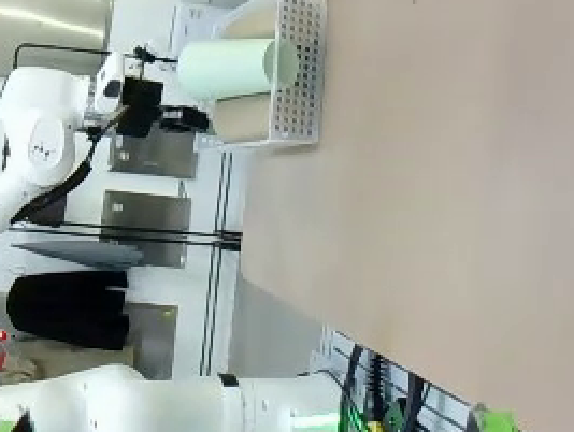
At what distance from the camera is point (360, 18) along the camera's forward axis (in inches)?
34.54

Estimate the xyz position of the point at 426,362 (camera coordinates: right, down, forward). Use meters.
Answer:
(0.121, 0.126, 0.665)

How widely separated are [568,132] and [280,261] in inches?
25.08

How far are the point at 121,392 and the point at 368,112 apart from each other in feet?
1.679

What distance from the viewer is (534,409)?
1.681ft

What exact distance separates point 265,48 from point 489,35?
1.523ft

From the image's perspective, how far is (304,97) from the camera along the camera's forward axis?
999 millimetres

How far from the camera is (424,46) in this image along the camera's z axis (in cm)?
71.8

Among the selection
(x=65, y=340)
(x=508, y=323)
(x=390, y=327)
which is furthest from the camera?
(x=65, y=340)

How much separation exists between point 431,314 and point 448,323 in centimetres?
3.4

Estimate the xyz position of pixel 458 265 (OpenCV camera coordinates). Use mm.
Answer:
(141, 41, 632)

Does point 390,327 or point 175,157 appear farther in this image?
point 175,157

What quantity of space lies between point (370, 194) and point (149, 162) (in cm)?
361.8

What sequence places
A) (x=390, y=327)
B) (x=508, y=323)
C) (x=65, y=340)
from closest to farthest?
(x=508, y=323) < (x=390, y=327) < (x=65, y=340)

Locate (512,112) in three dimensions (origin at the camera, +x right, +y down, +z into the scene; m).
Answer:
(0.170, -0.077, 0.571)

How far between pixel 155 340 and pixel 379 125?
3729 mm

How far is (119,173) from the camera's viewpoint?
4.284 m

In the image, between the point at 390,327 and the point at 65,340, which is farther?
the point at 65,340

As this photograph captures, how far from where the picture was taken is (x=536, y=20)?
21.38 inches

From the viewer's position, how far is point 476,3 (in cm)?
63.2

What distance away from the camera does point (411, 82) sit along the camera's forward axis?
2.444 feet

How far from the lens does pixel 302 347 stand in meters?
3.400
